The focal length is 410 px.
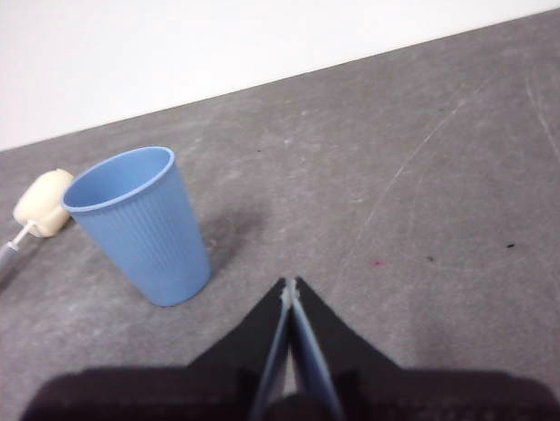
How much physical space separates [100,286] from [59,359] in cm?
7.6

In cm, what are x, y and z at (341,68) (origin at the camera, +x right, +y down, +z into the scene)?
(10.4, -23.9, 69.3)

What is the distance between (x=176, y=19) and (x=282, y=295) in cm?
70.4

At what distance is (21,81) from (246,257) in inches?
27.30

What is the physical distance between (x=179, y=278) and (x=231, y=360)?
0.801 ft

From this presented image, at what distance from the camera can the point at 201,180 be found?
50.0 cm

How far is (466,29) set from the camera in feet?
2.180

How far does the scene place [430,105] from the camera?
481 mm

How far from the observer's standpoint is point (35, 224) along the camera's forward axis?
0.454 meters

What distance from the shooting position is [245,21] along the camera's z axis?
0.692m

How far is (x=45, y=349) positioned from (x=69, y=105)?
2.007 ft

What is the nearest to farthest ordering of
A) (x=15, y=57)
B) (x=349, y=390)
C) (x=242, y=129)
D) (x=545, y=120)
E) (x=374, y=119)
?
(x=349, y=390) < (x=545, y=120) < (x=374, y=119) < (x=242, y=129) < (x=15, y=57)

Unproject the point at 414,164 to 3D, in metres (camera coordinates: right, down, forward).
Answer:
(0.128, -0.044, 0.390)

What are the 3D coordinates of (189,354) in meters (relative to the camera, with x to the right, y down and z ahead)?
(-0.062, 0.099, 0.284)

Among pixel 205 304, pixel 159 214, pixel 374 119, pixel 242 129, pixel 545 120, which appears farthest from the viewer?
pixel 242 129

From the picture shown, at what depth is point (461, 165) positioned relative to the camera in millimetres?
366

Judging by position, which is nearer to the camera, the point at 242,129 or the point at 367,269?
the point at 367,269

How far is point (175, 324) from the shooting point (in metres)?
0.312

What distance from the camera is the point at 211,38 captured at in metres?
0.714

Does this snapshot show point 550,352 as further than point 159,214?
No

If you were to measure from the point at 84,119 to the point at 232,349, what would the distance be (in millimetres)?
855

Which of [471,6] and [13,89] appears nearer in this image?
[471,6]

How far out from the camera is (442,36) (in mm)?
673
